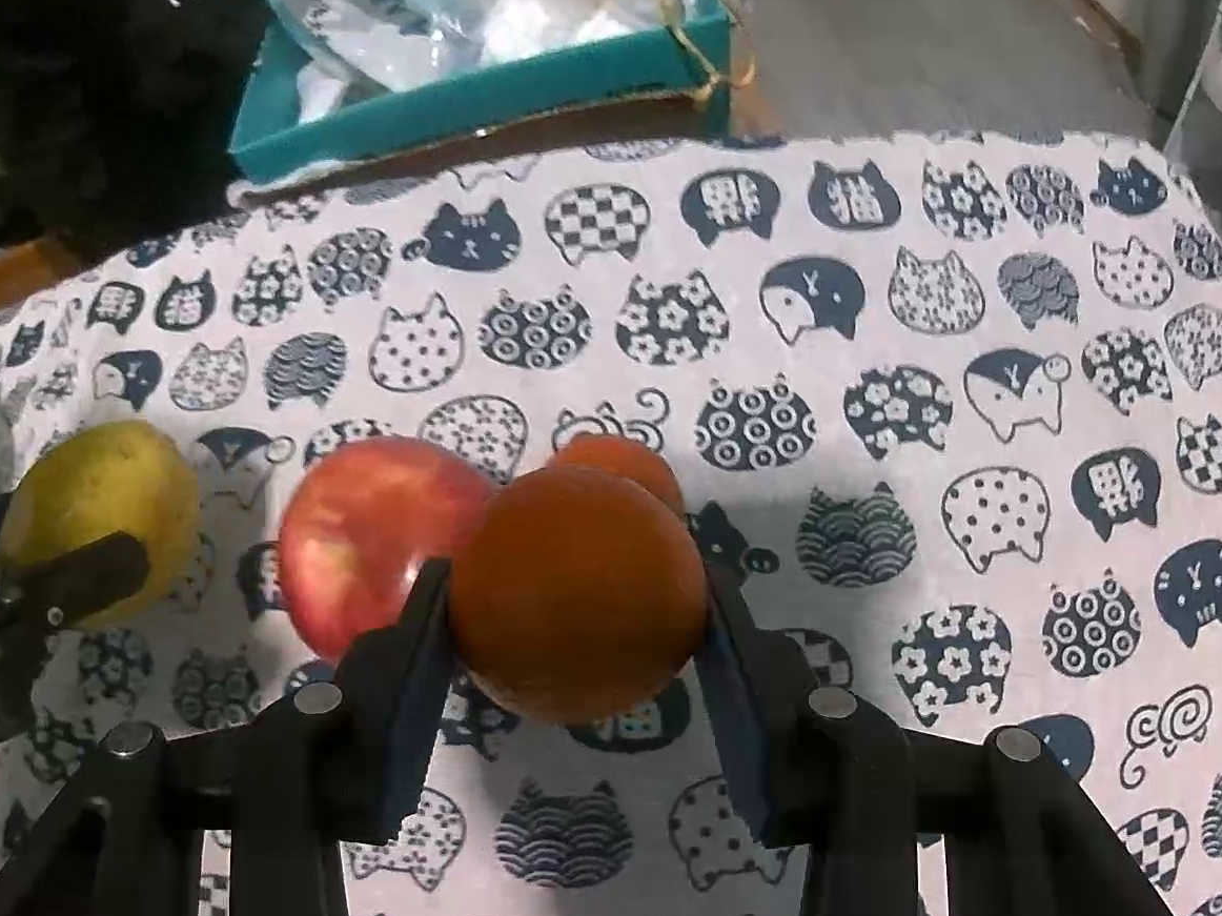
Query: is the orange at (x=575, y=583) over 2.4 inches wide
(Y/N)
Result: N
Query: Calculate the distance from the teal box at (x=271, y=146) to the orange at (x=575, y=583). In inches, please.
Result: about 16.0 inches
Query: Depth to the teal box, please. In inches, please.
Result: about 14.9 inches
